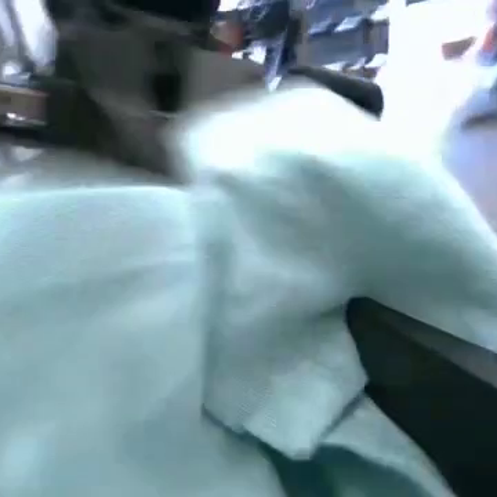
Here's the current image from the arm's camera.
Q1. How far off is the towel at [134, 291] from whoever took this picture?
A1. 3.3 in.

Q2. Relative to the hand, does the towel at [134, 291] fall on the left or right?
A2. Left.

